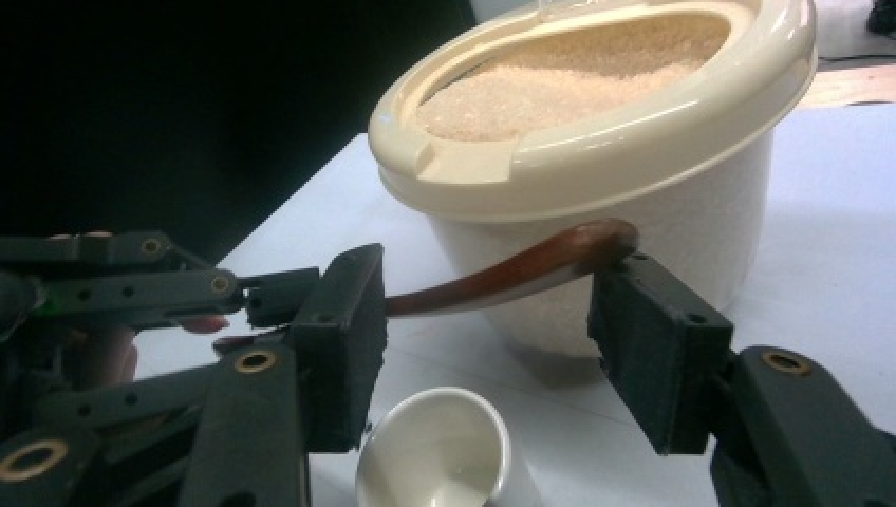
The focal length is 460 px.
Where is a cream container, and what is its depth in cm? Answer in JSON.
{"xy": [651, 157], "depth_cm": 14.9}
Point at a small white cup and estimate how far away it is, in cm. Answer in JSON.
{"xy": [440, 459], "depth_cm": 21.6}
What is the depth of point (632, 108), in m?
0.153
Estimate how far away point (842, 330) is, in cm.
22.4
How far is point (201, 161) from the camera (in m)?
1.037
